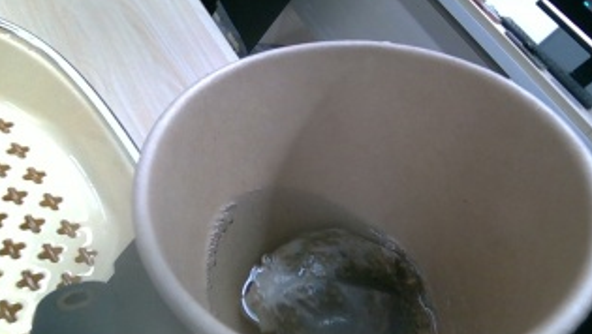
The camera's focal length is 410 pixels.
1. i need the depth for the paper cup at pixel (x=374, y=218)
around 13.1 centimetres
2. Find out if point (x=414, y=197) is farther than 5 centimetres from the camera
yes
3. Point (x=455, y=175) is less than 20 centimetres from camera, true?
yes
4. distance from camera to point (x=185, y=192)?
around 8.1 centimetres
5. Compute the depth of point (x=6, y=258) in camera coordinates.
around 13.0 centimetres
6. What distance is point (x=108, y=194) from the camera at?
around 15.7 centimetres
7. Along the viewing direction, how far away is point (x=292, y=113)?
around 10.2 centimetres
